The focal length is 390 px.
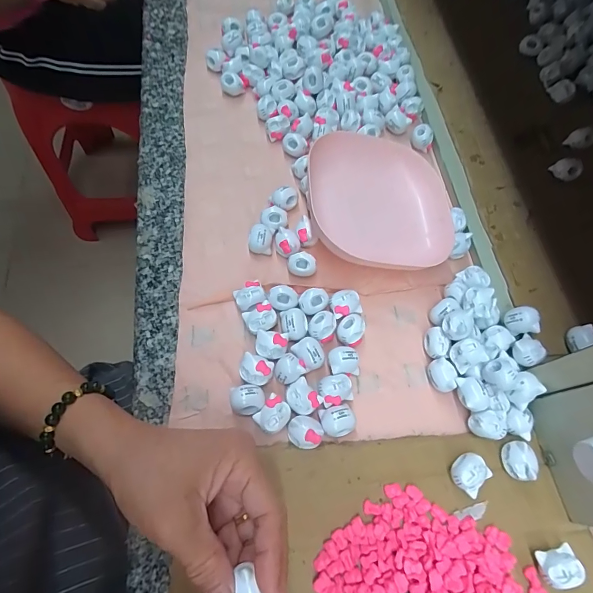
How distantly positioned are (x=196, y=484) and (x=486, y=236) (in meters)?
0.317

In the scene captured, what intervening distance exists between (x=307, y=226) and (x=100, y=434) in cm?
22.4

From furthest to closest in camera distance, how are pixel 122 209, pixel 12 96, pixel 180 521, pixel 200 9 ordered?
pixel 122 209
pixel 12 96
pixel 200 9
pixel 180 521

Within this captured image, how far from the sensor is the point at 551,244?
359 mm

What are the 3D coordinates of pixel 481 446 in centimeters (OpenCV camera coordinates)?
(13.9, 11.3, 29.0)

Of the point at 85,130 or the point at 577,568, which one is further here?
the point at 85,130

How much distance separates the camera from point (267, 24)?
474 mm

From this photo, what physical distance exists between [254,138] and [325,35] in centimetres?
16.2

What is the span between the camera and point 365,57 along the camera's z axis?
44.3 centimetres

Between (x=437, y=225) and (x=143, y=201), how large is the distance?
0.279 meters

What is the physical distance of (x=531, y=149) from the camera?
15.98 inches

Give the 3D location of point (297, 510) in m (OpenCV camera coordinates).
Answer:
(0.001, 0.150, 0.270)

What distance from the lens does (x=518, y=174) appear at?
1.286ft

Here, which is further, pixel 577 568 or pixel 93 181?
pixel 93 181

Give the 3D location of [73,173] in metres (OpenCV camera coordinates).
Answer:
(-0.820, -0.453, 1.422)

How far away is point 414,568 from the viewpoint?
0.810 ft

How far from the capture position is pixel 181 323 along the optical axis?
32.4 centimetres

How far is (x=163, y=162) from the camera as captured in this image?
394mm

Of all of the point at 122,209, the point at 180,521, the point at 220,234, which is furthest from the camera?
the point at 122,209

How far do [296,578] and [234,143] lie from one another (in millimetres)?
390

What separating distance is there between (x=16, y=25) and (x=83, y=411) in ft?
2.175

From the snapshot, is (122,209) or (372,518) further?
(122,209)

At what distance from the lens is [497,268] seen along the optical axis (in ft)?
1.139
